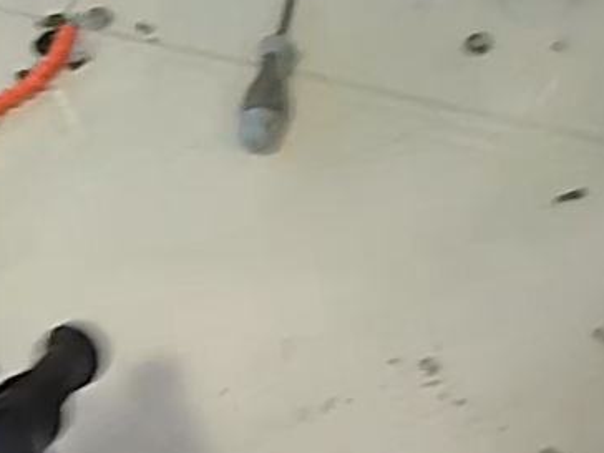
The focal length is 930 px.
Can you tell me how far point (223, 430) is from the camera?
0.633m

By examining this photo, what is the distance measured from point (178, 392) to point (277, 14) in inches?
14.26

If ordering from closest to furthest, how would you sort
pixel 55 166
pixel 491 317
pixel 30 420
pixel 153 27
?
pixel 30 420 < pixel 491 317 < pixel 55 166 < pixel 153 27

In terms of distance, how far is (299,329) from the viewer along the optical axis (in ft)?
2.209

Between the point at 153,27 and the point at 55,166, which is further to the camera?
the point at 153,27

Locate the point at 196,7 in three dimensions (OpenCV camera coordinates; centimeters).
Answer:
(-9.6, -20.0, 83.7)

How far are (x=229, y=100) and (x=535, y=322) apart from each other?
0.988ft

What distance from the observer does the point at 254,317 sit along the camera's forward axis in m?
0.679

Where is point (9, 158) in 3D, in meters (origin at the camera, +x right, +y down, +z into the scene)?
(-0.238, -0.055, 0.746)

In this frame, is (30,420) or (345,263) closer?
(30,420)

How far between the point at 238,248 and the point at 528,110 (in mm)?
284

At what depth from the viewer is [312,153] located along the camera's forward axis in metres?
0.734

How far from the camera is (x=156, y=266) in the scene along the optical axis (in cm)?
69.4

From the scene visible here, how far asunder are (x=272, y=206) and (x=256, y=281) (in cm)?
6.3

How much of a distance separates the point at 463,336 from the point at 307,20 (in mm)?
338

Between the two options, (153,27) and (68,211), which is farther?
(153,27)

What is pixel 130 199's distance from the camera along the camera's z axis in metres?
0.723

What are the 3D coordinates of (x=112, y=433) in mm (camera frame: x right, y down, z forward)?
(-126, 137, 621)

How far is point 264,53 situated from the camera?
0.786 m

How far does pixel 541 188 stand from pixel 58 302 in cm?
37.3

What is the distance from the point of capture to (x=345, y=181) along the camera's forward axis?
722mm

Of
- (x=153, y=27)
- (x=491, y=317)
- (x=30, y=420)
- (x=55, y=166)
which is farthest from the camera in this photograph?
(x=153, y=27)

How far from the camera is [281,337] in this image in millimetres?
671
